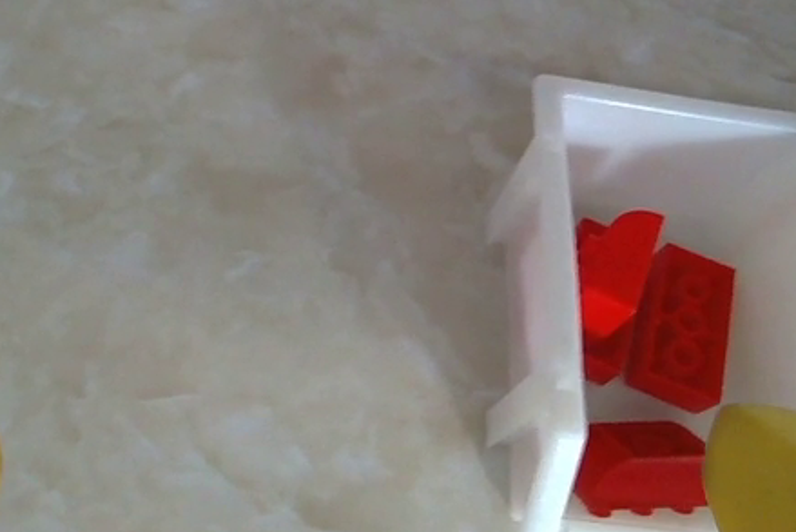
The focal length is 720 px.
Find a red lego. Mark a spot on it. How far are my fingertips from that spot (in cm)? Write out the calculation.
Where the fingertips would meet: pixel (351, 437), depth ≈ 9.4 cm
Red lego: pixel (640, 469), depth ≈ 25.2 cm
Ahead = object depth − fingertip depth = 25.2 − 9.4 = 15.8 cm
Right of the fingertips ≈ 10.4 cm
Down from the fingertips ≈ 7.0 cm
Distance = √(ahead² + right² + down²) = √(15.8² + 10.4² + 7.0²) = 20.2 cm
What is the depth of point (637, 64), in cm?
40.6
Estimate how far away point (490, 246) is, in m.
0.33
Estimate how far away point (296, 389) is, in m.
0.29
